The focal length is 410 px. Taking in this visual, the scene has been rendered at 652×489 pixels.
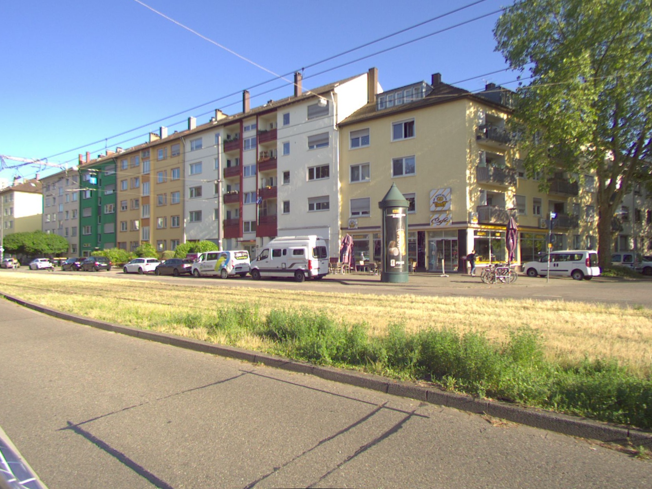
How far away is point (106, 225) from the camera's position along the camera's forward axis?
59584mm

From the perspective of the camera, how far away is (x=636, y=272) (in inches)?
1152

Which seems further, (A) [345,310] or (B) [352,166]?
(B) [352,166]

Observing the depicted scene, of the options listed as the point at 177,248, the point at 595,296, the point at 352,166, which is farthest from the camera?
the point at 177,248

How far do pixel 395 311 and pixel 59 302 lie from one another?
10143mm

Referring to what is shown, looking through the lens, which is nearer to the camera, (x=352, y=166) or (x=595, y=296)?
(x=595, y=296)

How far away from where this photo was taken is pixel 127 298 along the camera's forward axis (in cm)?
1400

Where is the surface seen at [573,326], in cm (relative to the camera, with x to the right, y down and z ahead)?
(449, 144, 749)

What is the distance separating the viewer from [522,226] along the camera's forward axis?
108 feet

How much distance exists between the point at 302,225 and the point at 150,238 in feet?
82.7

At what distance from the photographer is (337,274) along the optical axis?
104 ft

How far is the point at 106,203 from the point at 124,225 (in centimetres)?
599

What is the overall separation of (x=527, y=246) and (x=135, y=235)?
4743cm

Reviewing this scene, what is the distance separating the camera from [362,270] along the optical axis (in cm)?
3379

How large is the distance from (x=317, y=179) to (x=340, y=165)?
448 centimetres

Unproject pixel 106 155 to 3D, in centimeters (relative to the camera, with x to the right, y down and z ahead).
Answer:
(-3876, -1523, 7095)

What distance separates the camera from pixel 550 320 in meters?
8.17

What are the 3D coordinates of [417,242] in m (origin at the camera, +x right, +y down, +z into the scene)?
(6.96, -0.15, 31.09)

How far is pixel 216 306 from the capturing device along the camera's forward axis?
11386mm

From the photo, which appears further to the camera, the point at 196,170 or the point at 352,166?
the point at 196,170

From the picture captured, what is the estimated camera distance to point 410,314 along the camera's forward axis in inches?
364

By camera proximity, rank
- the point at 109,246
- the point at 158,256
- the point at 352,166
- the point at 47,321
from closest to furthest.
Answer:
the point at 47,321 < the point at 352,166 < the point at 158,256 < the point at 109,246

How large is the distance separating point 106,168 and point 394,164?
156ft
